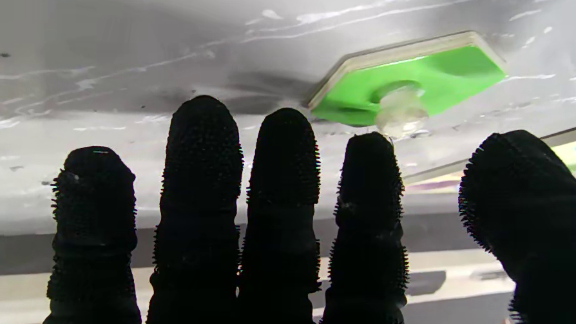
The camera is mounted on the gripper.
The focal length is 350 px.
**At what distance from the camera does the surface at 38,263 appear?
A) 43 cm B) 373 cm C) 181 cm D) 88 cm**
A

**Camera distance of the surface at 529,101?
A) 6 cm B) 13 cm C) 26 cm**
B

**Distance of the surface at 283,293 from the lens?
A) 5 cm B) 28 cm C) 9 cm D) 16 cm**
C

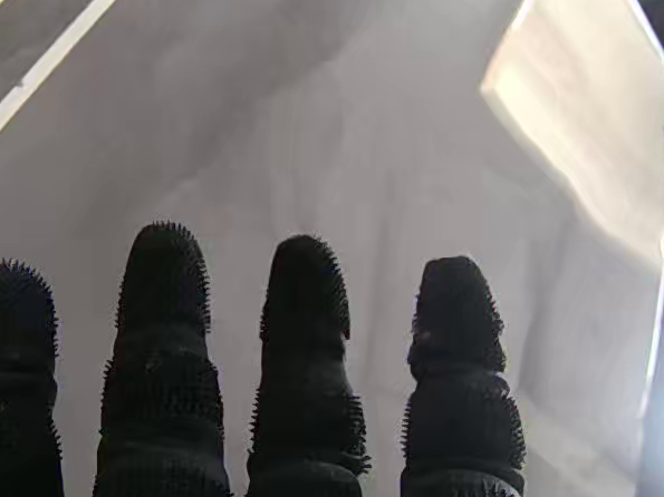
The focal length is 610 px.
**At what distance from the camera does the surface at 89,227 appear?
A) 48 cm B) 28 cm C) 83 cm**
A

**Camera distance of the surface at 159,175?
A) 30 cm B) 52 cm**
B

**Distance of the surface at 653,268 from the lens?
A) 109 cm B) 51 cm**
A

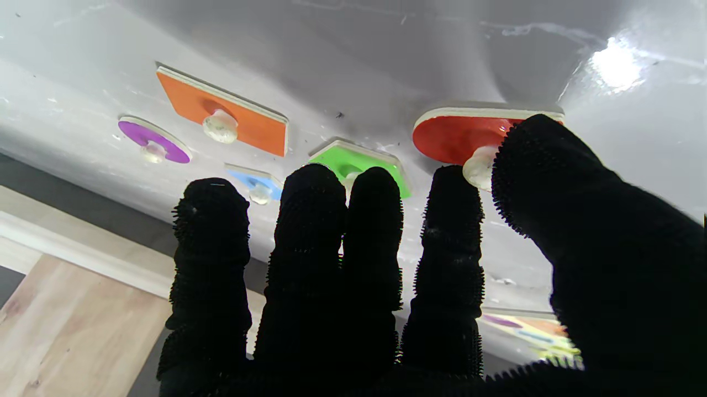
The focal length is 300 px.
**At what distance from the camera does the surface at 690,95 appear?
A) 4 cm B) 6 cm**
B

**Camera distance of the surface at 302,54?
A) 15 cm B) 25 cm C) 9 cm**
C

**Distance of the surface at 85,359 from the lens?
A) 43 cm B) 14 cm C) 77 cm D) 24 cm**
A

